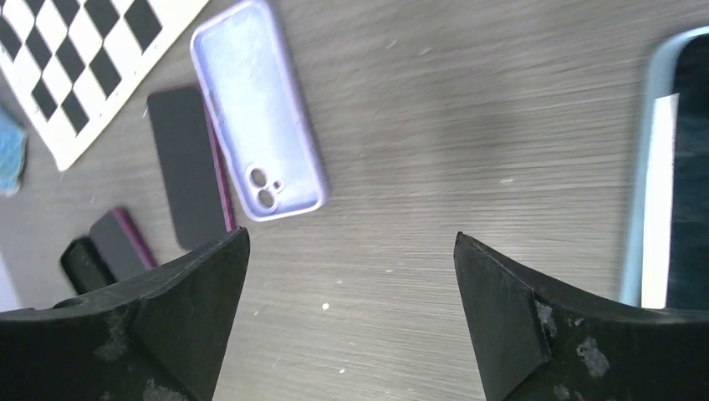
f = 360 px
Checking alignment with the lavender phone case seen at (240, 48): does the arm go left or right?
left
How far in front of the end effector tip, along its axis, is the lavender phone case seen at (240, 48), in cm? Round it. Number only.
17
